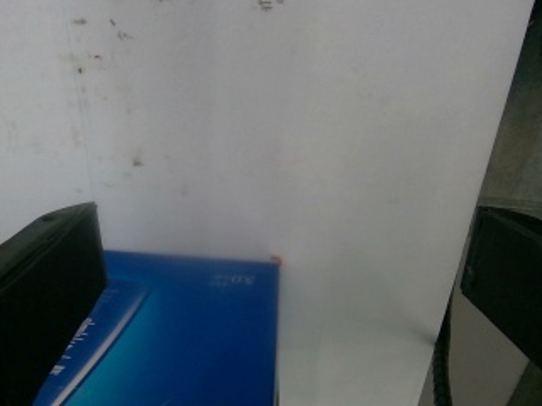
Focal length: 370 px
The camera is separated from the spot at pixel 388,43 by 24 cm.
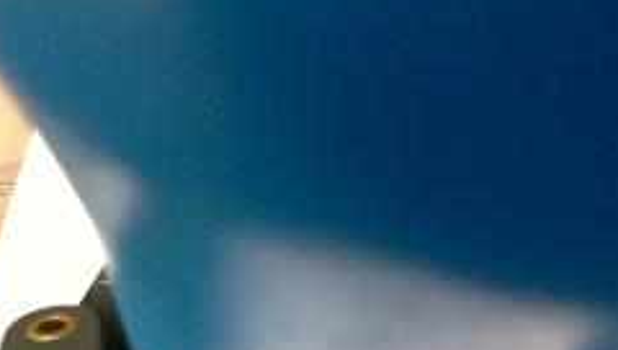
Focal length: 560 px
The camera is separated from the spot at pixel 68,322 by 8 cm.
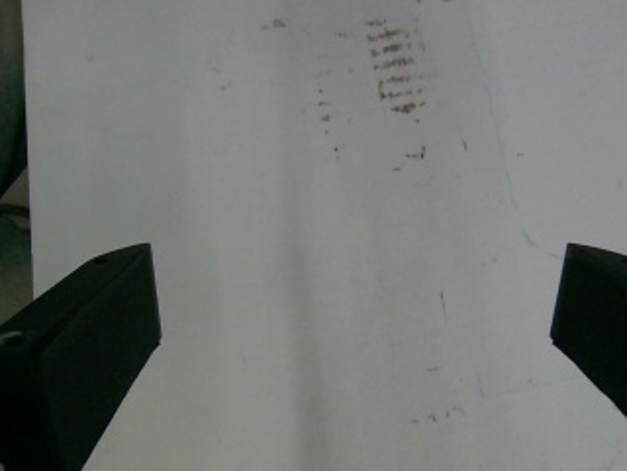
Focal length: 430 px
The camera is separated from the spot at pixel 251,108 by 27 cm.
